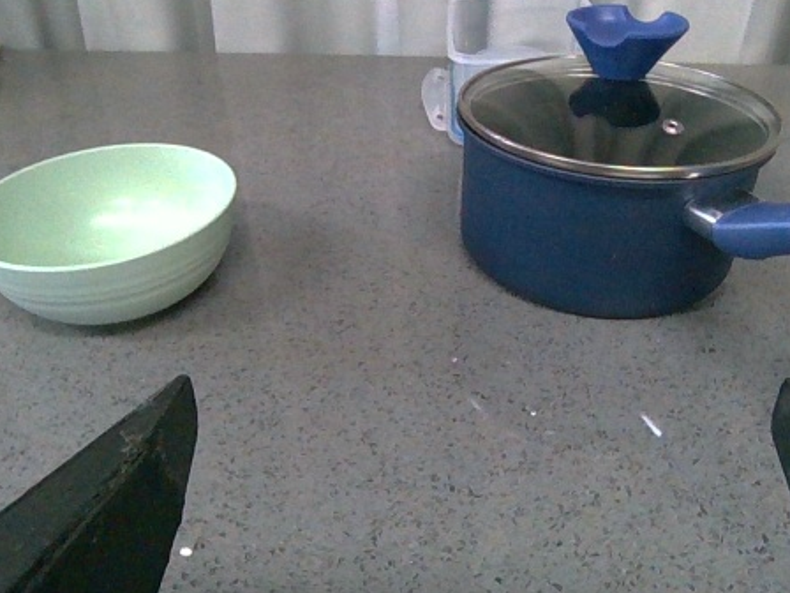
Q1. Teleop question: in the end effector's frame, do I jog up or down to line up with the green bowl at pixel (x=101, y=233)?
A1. down

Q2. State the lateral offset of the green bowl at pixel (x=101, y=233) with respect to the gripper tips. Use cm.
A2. left: 19.7

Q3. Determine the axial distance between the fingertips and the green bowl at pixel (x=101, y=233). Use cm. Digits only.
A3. 28.9

